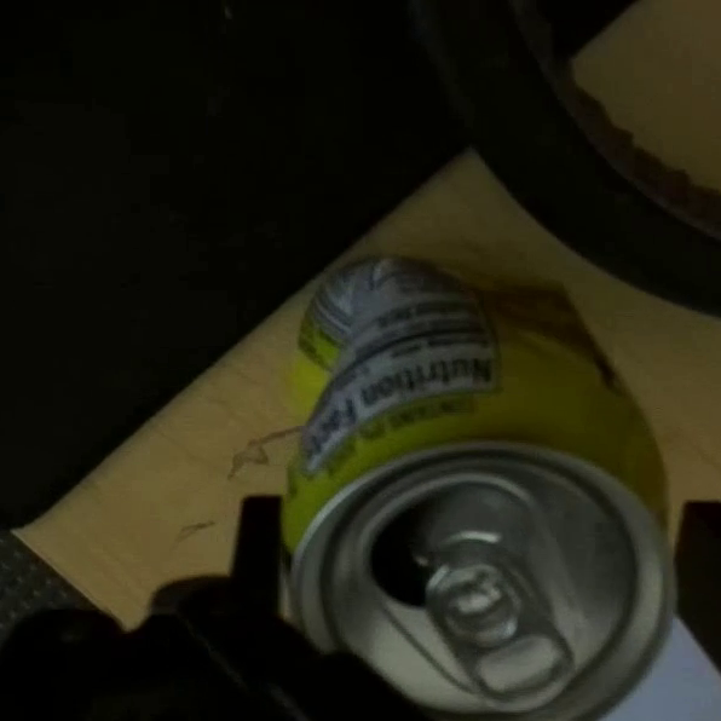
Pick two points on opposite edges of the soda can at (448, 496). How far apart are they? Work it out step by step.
Real size ≈ 6.1 cm
Edges: (286, 484), (667, 514)
Apparent size = sqrt((667 - 286)^2 + (514 - 484)^2) = 382 px
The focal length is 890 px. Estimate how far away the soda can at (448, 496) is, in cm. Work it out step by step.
Distance from the camera = focal length * real size / apparent size = 890 * 6.1 / 382 = 14.2 cm
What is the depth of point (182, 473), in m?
0.256
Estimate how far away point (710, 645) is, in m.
0.154
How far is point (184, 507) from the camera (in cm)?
26.0
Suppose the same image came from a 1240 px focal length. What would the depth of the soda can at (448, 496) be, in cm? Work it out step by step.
Distance from the camera = focal length * real size / apparent size = 1240 * 6.1 / 382 = 19.8 cm
